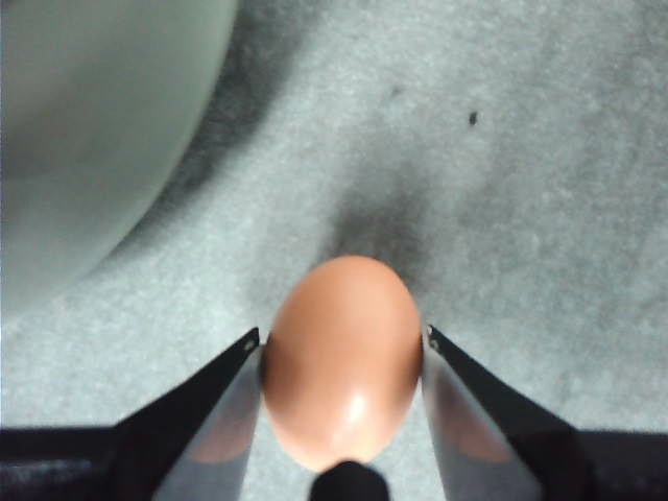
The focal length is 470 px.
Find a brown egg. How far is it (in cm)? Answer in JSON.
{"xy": [341, 362], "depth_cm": 10.9}
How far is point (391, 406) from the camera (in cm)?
11.2
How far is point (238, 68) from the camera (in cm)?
15.0
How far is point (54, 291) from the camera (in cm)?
13.0
